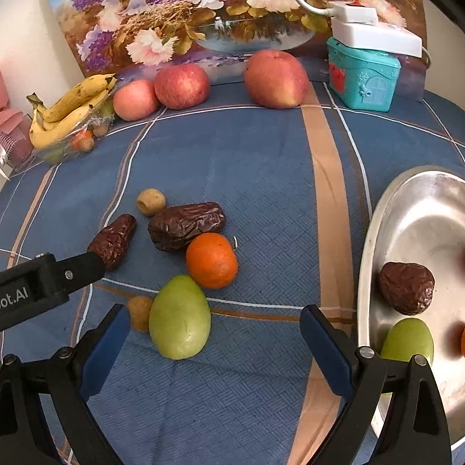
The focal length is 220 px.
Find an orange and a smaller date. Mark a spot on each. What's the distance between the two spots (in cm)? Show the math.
Orange: at (212, 260), depth: about 12.5 cm
Smaller date: at (113, 241), depth: about 16.2 cm
Offset in the image plane: about 8.0 cm
Depth offset = 16.2 - 12.5 = 3.7 cm
Straight-line distance = sqrt(offset in the image plane^2 + depth offset^2) = sqrt(8.0^2 + 3.7^2) = 8.8 cm
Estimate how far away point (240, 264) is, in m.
0.148
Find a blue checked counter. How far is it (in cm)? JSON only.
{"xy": [250, 172], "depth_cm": 17.2}
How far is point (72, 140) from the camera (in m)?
0.251
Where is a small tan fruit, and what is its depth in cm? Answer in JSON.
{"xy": [140, 312], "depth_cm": 13.2}
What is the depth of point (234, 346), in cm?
12.8
